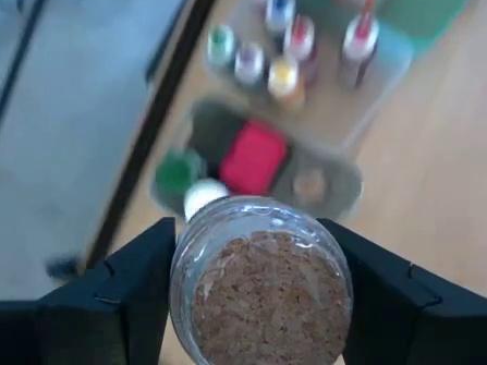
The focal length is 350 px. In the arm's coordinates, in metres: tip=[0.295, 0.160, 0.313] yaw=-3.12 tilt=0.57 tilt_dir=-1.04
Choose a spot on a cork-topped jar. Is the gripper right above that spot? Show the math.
Cork-topped jar: at (262, 283)
Where the gripper would land: (243, 234)
Gap right in the image ≈ 0.013 m
Gap up in the image ≈ -0.008 m
Image right, in the arm's axes = (cos(yaw), sin(yaw)) = (cos(-3.12), sin(-3.12)) = (-1.000, -0.022)
Image up, in the arm's axes = (-sin(yaw), cos(yaw)) = (0.022, -1.000)
Move = gap right · image right + gap up · image up = 0.013 · (-1.000, -0.022) + (-0.008) · (0.022, -1.000) = (-0.013, 0.008) m
New position = tip + move = (0.295, 0.160) + (-0.013, 0.008) = (0.282, 0.168) m
Length of the move = √((-0.013)² + 0.008²) = 0.015 m
Lined up (within 0.02 m)? 0.015 < 0.02, so yes
